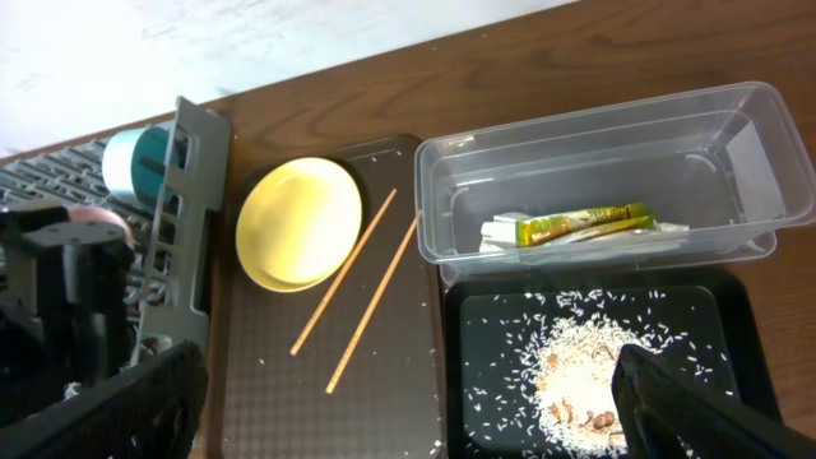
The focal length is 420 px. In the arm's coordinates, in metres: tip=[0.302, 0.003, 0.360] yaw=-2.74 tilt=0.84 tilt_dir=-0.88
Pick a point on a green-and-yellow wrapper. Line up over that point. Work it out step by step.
Green-and-yellow wrapper: pixel (539, 230)
Going straight down, the gripper lands at: (516, 386)
Error right in the picture: about 0.040 m
Error up in the picture: about 0.151 m
Picture right, in the arm's axes = (cos(yaw), sin(yaw)) = (cos(-2.74), sin(-2.74)) = (-0.920, -0.391)
Picture up, in the arm's axes = (-sin(yaw), cos(yaw)) = (0.391, -0.920)
Move = error right * picture right + error up * picture up = 0.040 * (-0.920, -0.391) + 0.151 * (0.391, -0.920) = (0.022, -0.155) m
Target = tip + move = (0.302, 0.003) + (0.022, -0.155) = (0.324, -0.152) m
Distance to move = sqrt(0.022^2 + (-0.155)^2) = 0.157 m
Lined up before the move (within 0.02 m)? 0.157 >= 0.02, so no
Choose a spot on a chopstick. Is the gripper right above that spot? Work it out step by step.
Chopstick: pixel (370, 230)
Going straight down, the gripper lands at: (516, 386)
Error right in the picture: about -0.163 m
Error up in the picture: about 0.186 m
Picture right, in the arm's axes = (cos(yaw), sin(yaw)) = (cos(-2.74), sin(-2.74)) = (-0.920, -0.391)
Picture up, in the arm's axes = (-sin(yaw), cos(yaw)) = (0.391, -0.920)
Move = error right * picture right + error up * picture up = -0.163 * (-0.920, -0.391) + 0.186 * (0.391, -0.920) = (0.223, -0.107) m
Target = tip + move = (0.302, 0.003) + (0.223, -0.107) = (0.525, -0.104) m
Distance to move = sqrt(0.223^2 + (-0.107)^2) = 0.247 m
Lined up (within 0.02 m)? 0.247 >= 0.02, so no
